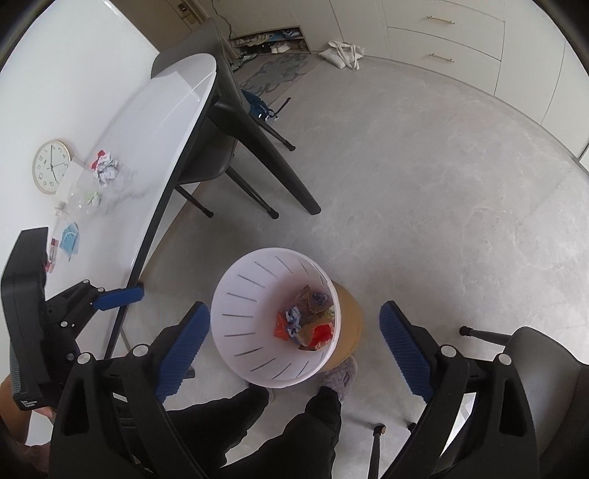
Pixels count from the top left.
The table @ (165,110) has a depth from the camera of 36 cm.
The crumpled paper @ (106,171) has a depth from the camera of 33 cm.
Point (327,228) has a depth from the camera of 97 cm.
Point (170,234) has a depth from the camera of 135 cm.
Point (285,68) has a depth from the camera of 159 cm.
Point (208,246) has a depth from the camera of 118 cm.
